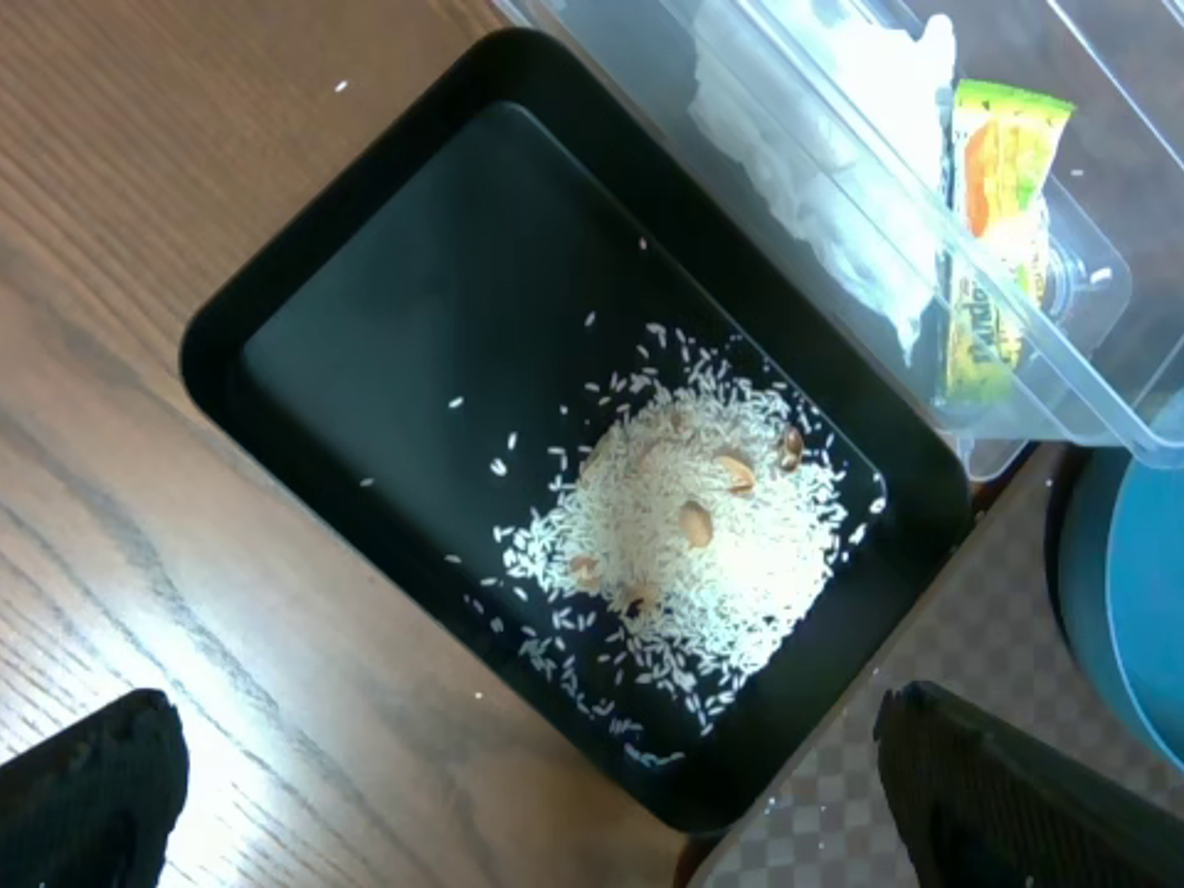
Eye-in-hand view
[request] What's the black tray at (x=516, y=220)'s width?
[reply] roughly 19.4 centimetres
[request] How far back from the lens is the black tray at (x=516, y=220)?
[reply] About 33.2 centimetres.
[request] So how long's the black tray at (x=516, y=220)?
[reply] I make the black tray at (x=516, y=220) about 28.3 centimetres.
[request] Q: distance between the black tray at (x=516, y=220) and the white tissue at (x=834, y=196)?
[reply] I'd say 12.6 centimetres.
